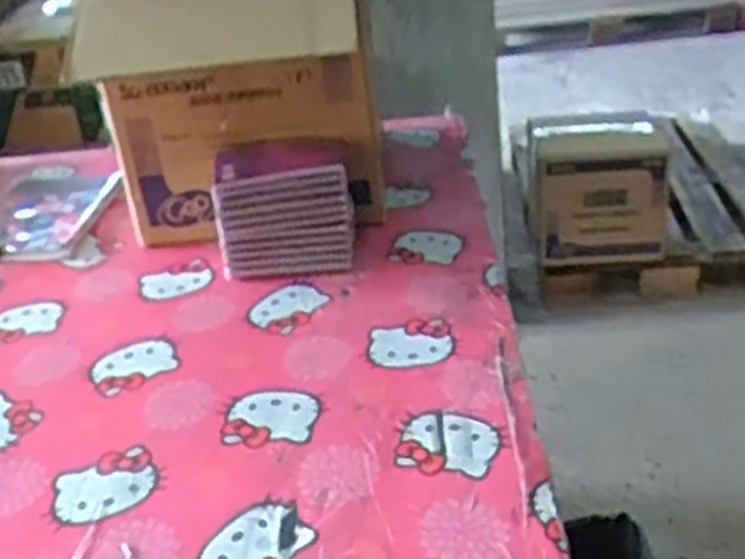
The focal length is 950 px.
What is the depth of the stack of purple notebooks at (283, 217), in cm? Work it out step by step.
Opposite edges: (213, 208), (354, 208)
Actual size ≈ 14.8 cm
Size in the image = 354 - 213 = 141 px
Distance = focal length * actual size / size in the image = 950 * 14.8 / 141 = 99.7 cm
